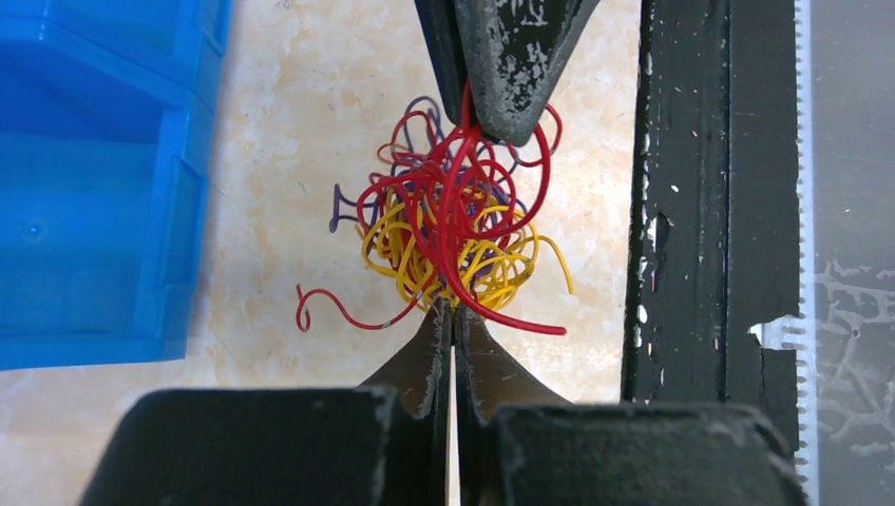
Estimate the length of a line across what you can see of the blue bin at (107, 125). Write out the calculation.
True size ≈ 15.4 cm
Edges: (109, 45), (109, 363)
Size in the image = 363 - 45 = 318 px
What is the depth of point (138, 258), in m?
0.292
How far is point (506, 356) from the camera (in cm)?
9.7
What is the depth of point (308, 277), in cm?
30.0
